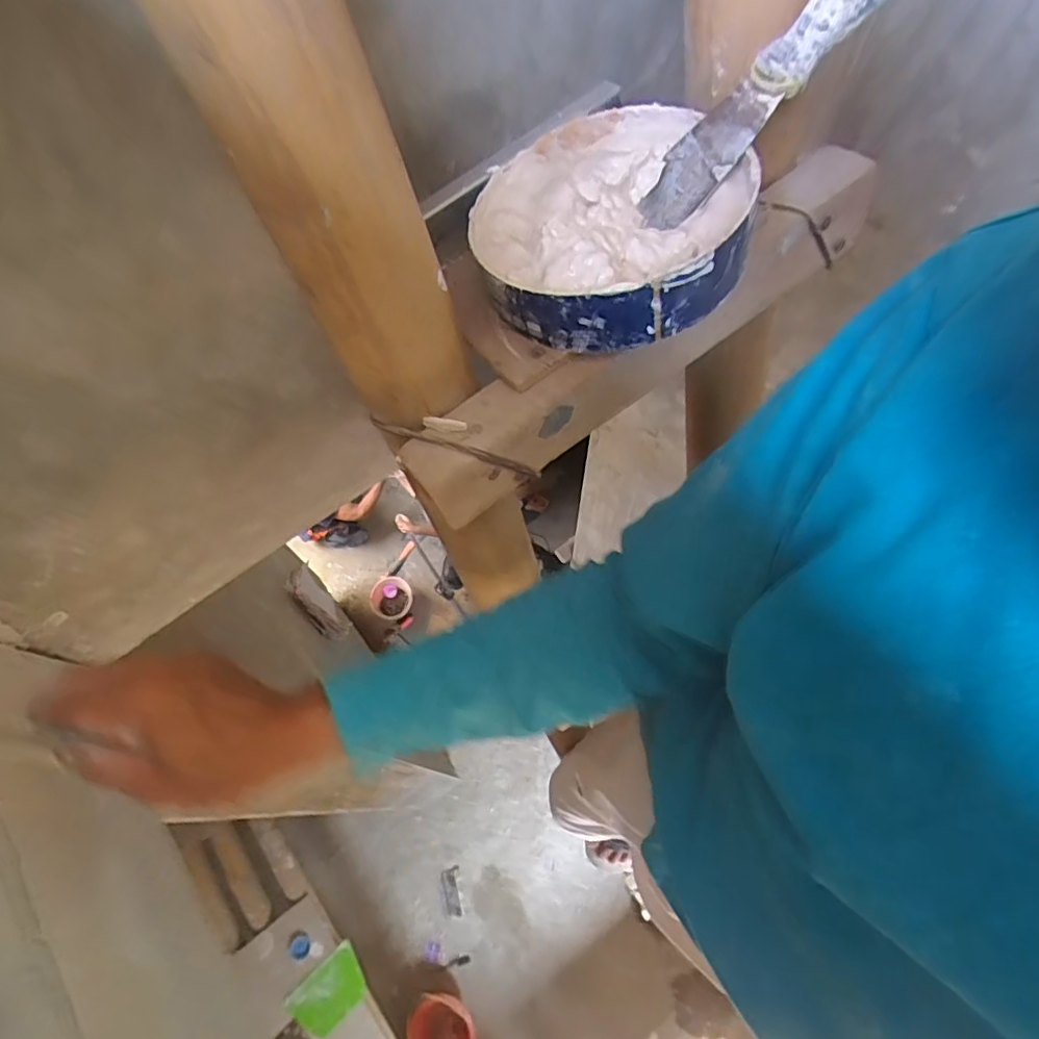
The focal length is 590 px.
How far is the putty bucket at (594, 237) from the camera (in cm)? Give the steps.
Opposite edges: (467, 227), (753, 227)
Physical span ≈ 15.0 cm
Span in pixels = 753 − 467 = 286 px
Distance from the camera = focal length × physical span ÷ span in pixels = 590 × 15.0 ÷ 286 = 30.9 cm
